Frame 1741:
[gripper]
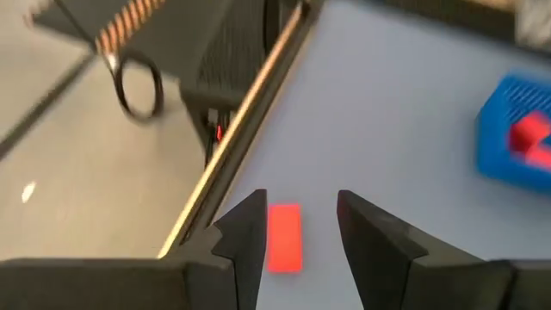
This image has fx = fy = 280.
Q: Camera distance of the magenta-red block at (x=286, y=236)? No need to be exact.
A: 26 cm
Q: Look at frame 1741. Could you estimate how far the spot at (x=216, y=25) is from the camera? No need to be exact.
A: 78 cm
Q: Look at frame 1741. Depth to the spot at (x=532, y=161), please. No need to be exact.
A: 29 cm
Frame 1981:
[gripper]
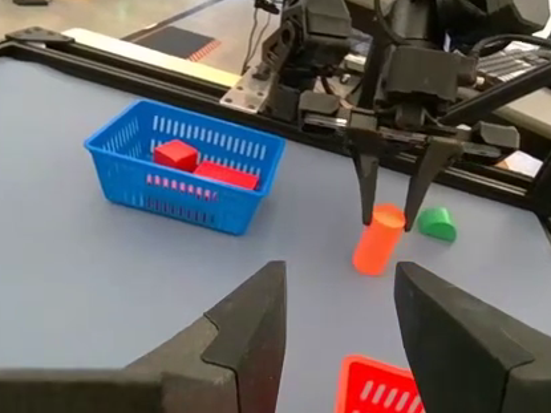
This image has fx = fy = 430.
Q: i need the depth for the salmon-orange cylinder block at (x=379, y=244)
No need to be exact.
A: 37 cm
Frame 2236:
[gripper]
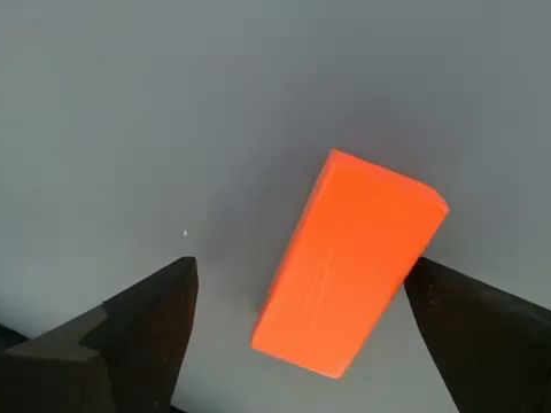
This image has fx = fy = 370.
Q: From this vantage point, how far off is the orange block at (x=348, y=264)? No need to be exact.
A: 10 cm
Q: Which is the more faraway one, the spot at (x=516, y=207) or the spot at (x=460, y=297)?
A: The spot at (x=516, y=207)
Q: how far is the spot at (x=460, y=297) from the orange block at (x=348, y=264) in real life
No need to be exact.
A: 3 cm
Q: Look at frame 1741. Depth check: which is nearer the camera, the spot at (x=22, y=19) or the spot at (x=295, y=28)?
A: The spot at (x=295, y=28)
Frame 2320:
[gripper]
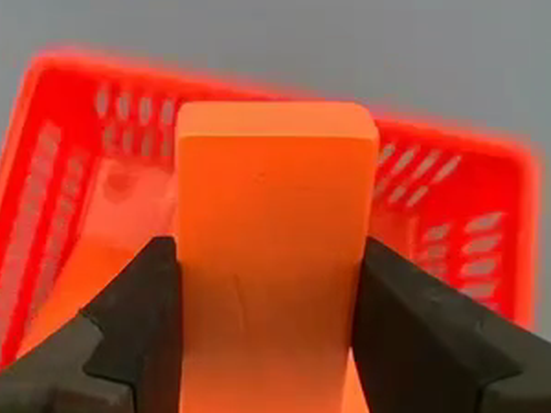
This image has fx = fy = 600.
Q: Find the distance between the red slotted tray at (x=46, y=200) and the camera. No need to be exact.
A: 20 cm
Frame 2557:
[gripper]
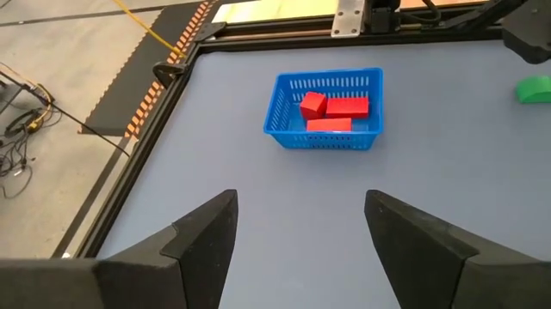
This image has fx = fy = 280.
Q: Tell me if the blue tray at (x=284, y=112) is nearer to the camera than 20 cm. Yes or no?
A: No
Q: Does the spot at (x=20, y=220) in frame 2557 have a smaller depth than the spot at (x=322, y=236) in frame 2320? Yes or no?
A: No
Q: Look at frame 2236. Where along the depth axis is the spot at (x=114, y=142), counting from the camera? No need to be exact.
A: 12 cm
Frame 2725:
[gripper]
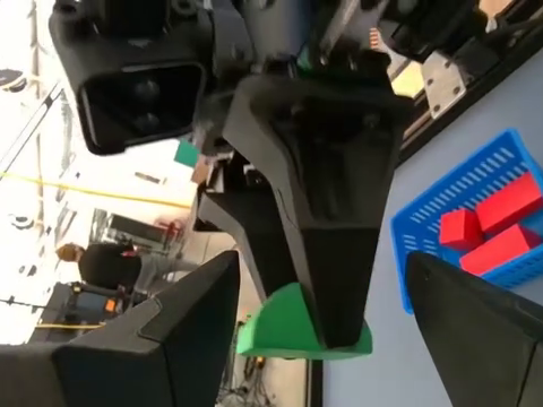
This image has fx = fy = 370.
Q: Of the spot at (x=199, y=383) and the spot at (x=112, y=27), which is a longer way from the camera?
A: The spot at (x=112, y=27)
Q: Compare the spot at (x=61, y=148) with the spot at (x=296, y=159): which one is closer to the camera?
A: The spot at (x=296, y=159)
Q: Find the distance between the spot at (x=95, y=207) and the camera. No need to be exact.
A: 454 cm
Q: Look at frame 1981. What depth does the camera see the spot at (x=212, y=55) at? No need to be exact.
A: 343 cm
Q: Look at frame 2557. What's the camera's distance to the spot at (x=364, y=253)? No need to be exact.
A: 32 cm
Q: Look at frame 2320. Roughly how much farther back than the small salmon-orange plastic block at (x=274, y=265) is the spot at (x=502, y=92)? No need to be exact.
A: 17 cm
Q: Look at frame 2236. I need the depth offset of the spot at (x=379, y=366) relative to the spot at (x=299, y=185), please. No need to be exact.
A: 3 cm
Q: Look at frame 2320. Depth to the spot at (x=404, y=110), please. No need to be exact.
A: 26 cm
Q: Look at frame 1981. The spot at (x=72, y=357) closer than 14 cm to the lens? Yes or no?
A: No
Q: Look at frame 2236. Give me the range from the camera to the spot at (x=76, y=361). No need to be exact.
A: 5 cm
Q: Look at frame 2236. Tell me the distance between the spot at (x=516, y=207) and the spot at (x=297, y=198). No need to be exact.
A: 7 cm
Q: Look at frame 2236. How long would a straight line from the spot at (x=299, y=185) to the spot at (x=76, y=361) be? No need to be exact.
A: 9 cm
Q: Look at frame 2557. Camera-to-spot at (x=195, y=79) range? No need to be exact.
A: 57 cm
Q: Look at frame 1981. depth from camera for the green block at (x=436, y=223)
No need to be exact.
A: 45 cm
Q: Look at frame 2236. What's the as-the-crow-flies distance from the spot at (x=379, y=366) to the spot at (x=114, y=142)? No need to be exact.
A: 14 cm
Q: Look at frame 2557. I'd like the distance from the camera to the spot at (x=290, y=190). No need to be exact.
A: 39 cm
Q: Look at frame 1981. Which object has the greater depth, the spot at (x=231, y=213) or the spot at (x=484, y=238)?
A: The spot at (x=484, y=238)
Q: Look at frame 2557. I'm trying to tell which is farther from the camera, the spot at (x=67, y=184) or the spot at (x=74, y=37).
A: The spot at (x=74, y=37)
